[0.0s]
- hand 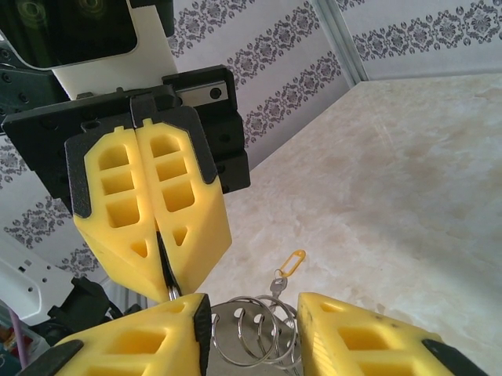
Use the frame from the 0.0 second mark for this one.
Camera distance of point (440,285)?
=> It's 12 inches away.
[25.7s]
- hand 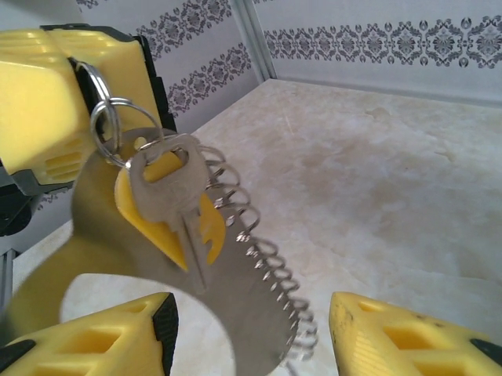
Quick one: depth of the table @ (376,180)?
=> Estimated at 16 inches.
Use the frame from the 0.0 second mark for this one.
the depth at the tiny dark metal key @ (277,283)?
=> Roughly 16 inches from the viewpoint.
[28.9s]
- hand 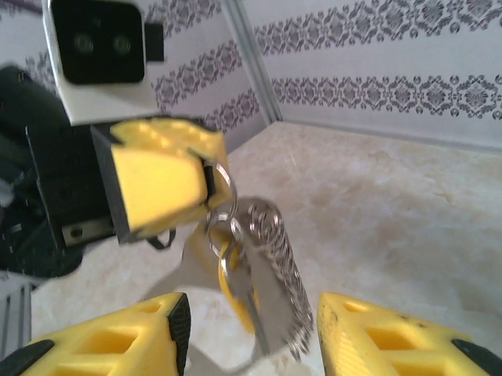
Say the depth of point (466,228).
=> 15 inches.
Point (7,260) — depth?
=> Roughly 9 inches from the viewpoint.
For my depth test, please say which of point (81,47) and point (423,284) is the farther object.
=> That's point (423,284).
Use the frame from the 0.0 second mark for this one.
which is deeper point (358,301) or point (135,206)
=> That's point (358,301).
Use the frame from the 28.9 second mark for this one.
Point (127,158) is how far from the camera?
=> I'd say 5 inches.
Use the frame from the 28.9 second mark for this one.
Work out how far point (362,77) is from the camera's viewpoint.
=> Somewhere near 24 inches.
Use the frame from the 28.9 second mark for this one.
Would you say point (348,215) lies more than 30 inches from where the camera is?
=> No
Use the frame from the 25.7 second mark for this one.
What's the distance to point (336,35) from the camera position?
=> The depth is 24 inches.
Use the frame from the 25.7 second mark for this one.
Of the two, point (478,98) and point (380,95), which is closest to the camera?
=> Point (478,98) is closer.
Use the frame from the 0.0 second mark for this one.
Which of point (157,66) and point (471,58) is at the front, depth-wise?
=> It looks like point (157,66) is nearer.
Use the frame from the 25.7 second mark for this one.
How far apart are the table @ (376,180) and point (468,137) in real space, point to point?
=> Roughly 5 inches.
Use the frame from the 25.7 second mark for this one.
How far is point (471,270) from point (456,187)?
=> The distance is about 4 inches.
